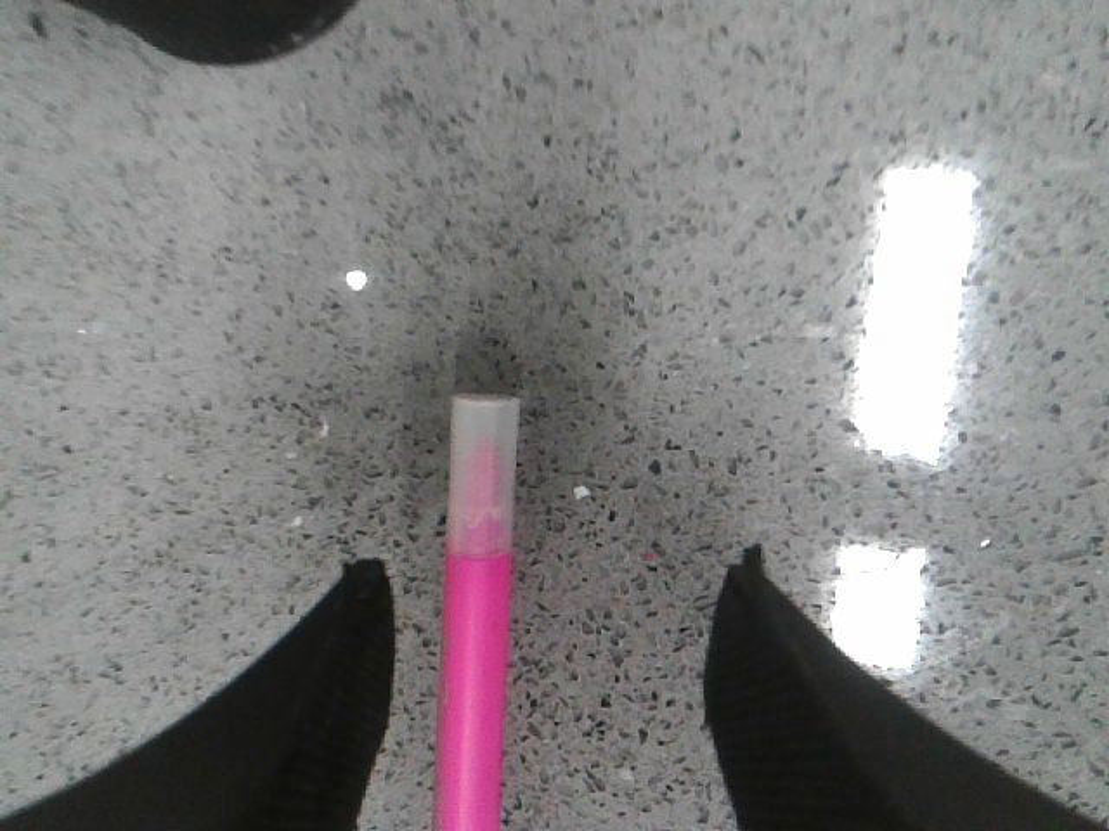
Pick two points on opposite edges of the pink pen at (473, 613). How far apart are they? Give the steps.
Physical size: about 1.5 cm
Opposite edges: (444, 612), (510, 615)
Size in the image = sqrt((510 - 444)^2 + (615 - 612)^2) = 66 px
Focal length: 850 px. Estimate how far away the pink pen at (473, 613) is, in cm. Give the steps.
Depth = focal length * physical size / size in the image = 850 * 1.5 / 66 = 19.3 cm
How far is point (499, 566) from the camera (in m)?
0.192
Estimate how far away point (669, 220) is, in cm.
18.9
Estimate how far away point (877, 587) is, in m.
0.187
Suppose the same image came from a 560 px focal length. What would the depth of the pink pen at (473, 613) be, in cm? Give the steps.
Depth = focal length * physical size / size in the image = 560 * 1.5 / 66 = 12.7 cm
